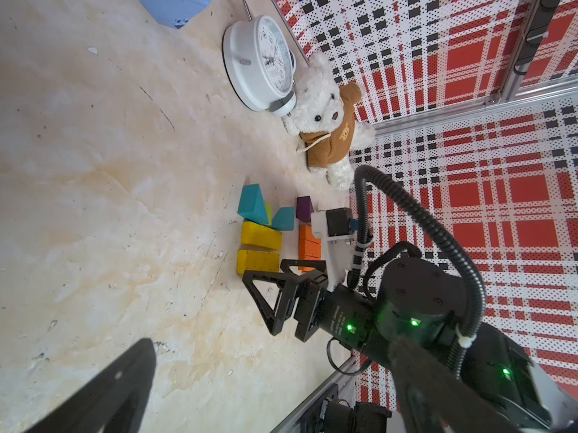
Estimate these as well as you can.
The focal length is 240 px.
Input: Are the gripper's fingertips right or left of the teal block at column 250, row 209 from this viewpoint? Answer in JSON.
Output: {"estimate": "right"}
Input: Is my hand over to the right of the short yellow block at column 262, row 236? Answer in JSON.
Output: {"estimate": true}
